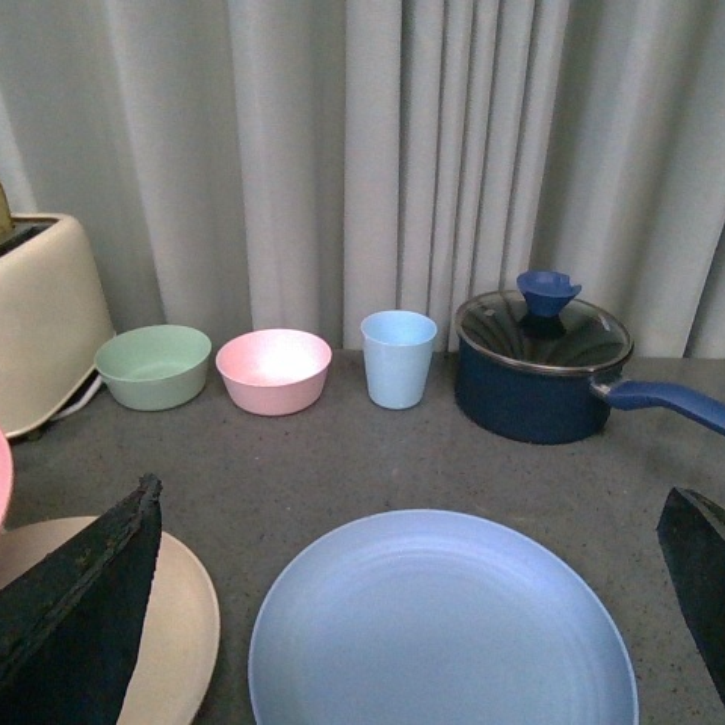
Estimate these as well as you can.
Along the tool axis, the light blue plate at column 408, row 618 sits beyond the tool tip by 18.4 cm.
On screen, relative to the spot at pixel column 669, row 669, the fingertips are higher.
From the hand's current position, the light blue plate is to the right.
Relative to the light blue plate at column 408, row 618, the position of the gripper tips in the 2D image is higher.
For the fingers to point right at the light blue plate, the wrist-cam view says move down.
